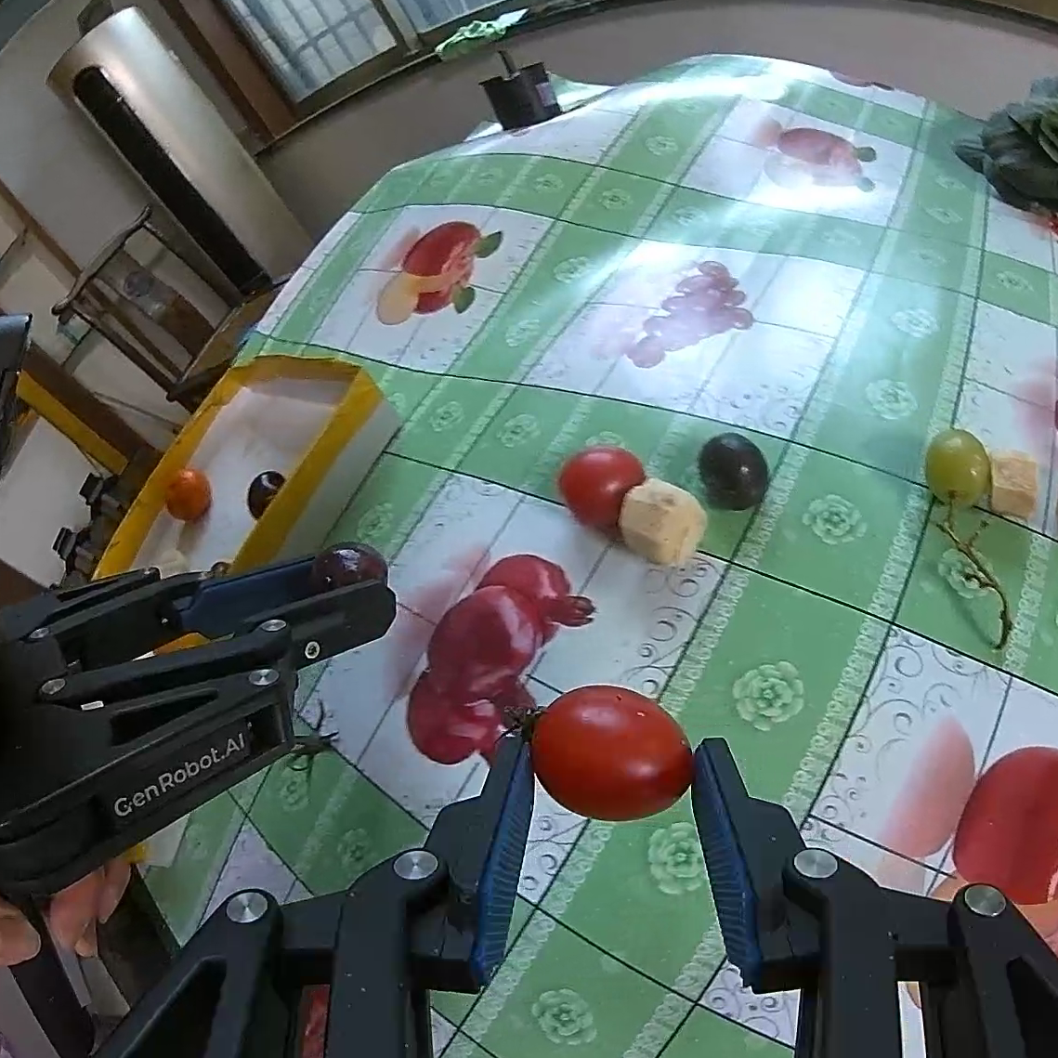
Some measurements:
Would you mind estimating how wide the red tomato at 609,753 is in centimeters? roughly 3.3cm
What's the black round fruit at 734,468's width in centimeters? roughly 2.5cm
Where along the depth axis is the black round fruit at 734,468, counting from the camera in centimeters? roughly 19.3cm
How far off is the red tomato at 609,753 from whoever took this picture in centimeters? roughly 11.0cm
